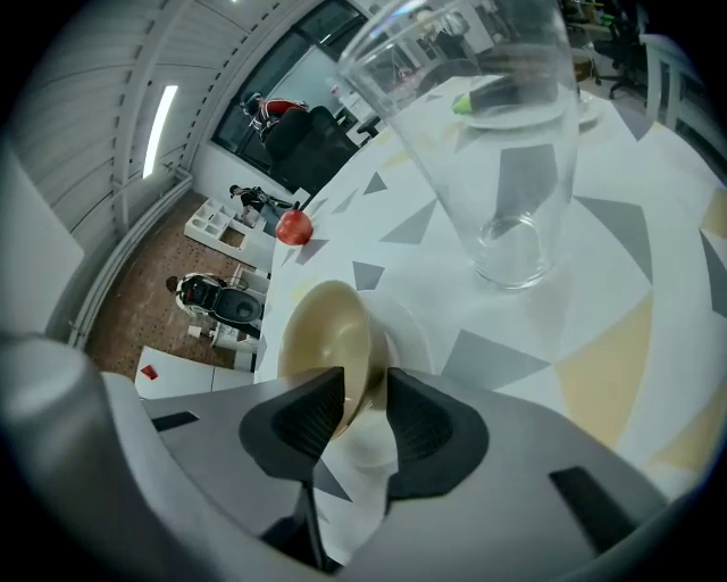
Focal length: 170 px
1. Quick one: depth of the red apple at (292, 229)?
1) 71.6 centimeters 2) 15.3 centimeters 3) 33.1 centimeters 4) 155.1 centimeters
3) 33.1 centimeters
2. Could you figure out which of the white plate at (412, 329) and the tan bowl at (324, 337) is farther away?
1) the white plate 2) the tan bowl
2) the tan bowl
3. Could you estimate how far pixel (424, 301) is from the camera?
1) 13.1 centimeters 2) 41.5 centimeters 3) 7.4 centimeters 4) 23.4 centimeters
1) 13.1 centimeters
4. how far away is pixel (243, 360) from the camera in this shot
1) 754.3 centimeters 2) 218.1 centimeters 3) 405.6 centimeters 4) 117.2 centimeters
2) 218.1 centimeters
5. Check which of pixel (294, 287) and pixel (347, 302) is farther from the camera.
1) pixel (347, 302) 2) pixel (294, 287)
2) pixel (294, 287)
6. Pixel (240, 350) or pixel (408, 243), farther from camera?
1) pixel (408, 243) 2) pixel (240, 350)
2) pixel (240, 350)
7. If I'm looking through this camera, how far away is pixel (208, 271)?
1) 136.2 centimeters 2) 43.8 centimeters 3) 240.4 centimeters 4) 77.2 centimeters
3) 240.4 centimeters
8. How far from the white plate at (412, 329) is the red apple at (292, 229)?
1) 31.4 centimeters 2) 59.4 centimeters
1) 31.4 centimeters
